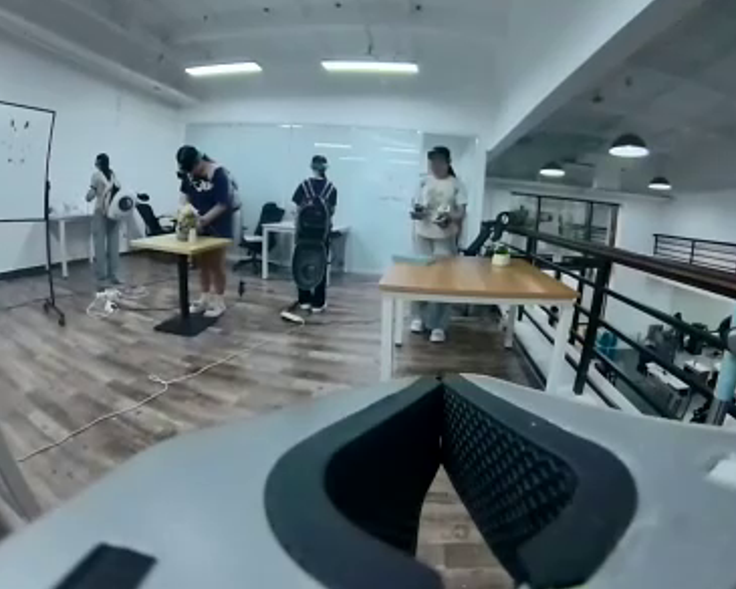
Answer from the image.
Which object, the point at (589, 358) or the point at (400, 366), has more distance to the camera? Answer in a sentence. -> Between the point at (589, 358) and the point at (400, 366), the one lying at greater depth is the point at (400, 366).
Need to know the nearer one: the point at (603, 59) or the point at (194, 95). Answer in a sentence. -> The nearer to the camera, of the point at (603, 59) and the point at (194, 95), is the point at (603, 59).
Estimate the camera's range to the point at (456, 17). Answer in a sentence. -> The point at (456, 17) sits 2.74 m from the camera.
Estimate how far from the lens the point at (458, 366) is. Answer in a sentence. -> The camera is separated from the point at (458, 366) by 2.19 m.
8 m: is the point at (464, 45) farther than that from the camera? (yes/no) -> No.
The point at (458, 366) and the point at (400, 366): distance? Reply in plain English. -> Straight-line distance, the point at (458, 366) to the point at (400, 366): 0.42 m.
